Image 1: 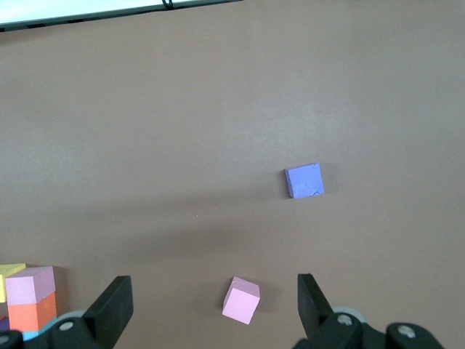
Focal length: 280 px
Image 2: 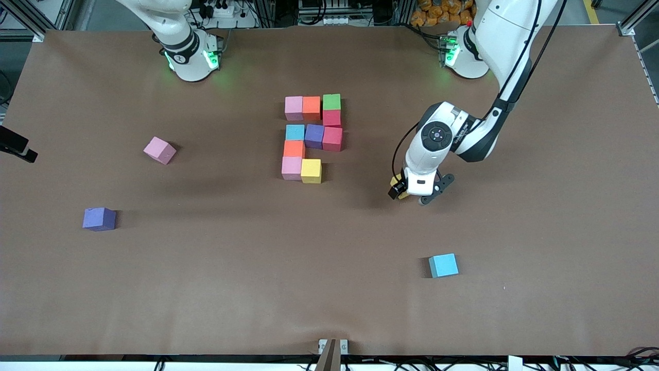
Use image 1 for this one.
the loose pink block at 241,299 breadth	0.066 meters
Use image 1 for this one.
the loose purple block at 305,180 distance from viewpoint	0.545 meters
